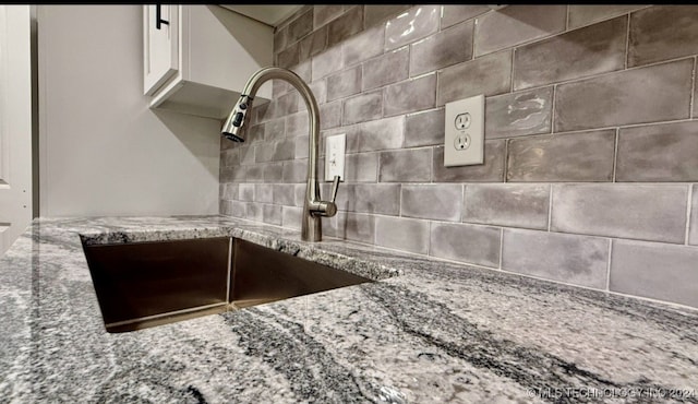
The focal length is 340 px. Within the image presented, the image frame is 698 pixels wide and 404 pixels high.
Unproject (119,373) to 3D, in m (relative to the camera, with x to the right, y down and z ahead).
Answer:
(-0.15, 0.11, 0.22)

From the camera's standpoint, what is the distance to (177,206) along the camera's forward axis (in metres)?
1.51

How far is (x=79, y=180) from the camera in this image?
130 cm

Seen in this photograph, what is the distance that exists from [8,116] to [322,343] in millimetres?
1645

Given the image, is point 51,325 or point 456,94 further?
point 456,94

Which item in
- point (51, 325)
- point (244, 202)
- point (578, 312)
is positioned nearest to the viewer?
point (51, 325)

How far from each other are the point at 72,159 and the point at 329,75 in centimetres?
105

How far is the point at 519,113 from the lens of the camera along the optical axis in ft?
1.84

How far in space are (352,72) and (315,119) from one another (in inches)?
6.3

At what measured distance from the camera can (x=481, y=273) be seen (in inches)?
21.8

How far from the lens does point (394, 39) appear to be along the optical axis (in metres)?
0.77

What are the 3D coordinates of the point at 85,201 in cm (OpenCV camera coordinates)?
(-100, 0, 131)

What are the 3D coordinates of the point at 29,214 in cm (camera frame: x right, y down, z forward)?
(-118, 5, 127)

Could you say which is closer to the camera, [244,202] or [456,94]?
[456,94]

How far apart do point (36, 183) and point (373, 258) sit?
4.53 ft

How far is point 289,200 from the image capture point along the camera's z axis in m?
1.10

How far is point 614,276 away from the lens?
46 cm

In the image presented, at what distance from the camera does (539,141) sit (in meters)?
0.54

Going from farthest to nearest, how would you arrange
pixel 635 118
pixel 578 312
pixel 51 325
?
pixel 635 118 > pixel 578 312 > pixel 51 325

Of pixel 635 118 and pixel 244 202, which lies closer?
pixel 635 118

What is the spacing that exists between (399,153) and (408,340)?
1.69ft

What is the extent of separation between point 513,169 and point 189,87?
101 cm

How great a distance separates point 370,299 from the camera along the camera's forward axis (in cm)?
40
